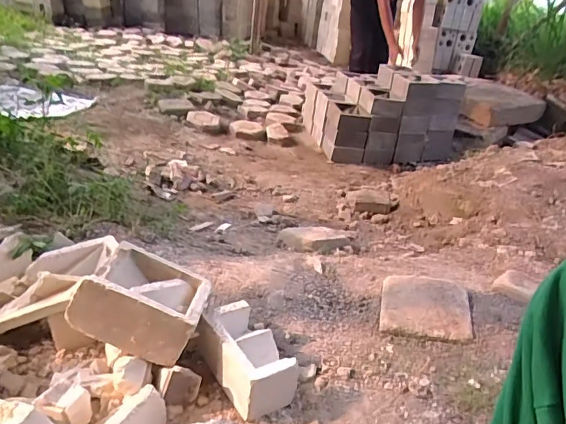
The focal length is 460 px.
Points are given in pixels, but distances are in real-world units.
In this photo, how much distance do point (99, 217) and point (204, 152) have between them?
4.039 feet

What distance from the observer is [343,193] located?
2.241 meters

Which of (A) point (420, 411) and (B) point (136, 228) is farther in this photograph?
(B) point (136, 228)

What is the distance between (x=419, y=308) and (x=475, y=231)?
682 millimetres

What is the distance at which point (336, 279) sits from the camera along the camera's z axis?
121.4 centimetres

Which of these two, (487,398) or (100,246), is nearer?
(487,398)

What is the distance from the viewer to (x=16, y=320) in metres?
0.882

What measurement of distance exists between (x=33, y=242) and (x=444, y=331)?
3.083ft

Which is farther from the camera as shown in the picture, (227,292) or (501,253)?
(501,253)

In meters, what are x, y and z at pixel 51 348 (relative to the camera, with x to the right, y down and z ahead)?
(-0.438, 0.260, 0.907)

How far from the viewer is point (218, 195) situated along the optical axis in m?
2.095

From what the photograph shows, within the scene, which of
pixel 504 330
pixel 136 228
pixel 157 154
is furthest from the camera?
pixel 157 154

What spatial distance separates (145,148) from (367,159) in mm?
1264

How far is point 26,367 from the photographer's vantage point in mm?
873

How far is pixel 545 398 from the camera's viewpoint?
1.251ft

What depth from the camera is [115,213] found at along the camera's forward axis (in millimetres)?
1339

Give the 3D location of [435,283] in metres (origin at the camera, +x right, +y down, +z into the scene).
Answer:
(0.365, 0.170, 1.060)

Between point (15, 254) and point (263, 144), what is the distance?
5.747 feet

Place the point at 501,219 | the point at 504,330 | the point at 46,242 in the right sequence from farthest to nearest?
the point at 501,219 > the point at 46,242 > the point at 504,330

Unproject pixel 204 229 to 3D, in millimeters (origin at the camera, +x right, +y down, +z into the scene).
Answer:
(-292, 67, 1771)

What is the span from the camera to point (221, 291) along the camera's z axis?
1074 millimetres

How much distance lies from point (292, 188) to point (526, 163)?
1071 mm

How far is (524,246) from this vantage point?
4.637 ft
